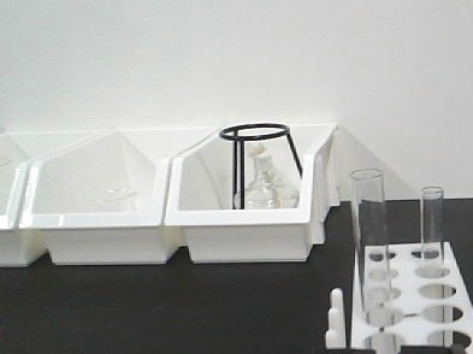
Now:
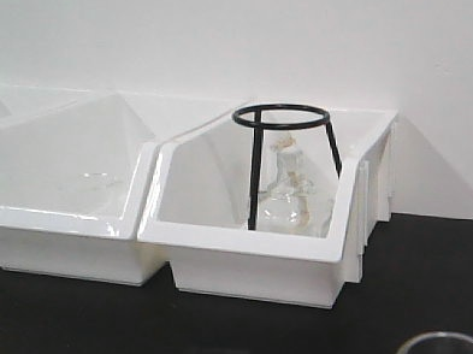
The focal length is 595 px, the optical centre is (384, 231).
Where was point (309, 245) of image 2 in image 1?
[287, 214]
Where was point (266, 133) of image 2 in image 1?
[246, 143]
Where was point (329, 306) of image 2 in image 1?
[304, 259]
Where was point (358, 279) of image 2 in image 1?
[322, 241]
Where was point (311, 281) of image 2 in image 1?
[289, 241]
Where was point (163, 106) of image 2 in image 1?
[155, 137]
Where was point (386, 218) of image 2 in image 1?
[337, 203]
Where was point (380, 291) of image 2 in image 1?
[339, 248]
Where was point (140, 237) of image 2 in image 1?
[166, 223]
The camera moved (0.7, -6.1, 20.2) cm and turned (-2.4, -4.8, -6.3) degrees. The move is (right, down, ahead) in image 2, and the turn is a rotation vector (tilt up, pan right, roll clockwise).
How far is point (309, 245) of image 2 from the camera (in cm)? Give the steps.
Same point in image 1: (287, 214)
Lens distortion: small
Without the rotation = (287, 214) rotated by (2.4, 4.8, 6.3) degrees = (341, 182)
Disparity in y = 182 − 245 = -63 px
Pixels from centre = 182 − 231 = -49 px
Depth = (focal length × move down − pixels from centre × move ahead) / disparity = (595 × (-6.1) − (-49) × 20.2) / (-63) = (-3629.5 − (-989.8)) / (-63) = -2639.7 / (-63) = 41.9 cm
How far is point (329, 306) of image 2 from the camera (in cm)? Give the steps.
Same point in image 1: (304, 259)
Lens distortion: small
Without the rotation = (304, 259) rotated by (2.4, 4.8, 6.3) degrees = (353, 228)
Disparity in y = 228 − 306 = -78 px
Pixels from centre = 228 − 231 = -3 px
Depth = (focal length × move down − pixels from centre × move ahead) / disparity = (595 × (-6.1) − (-3) × 20.2) / (-78) = (-3629.5 − (-60.6)) / (-78) = -3568.9 / (-78) = 45.8 cm
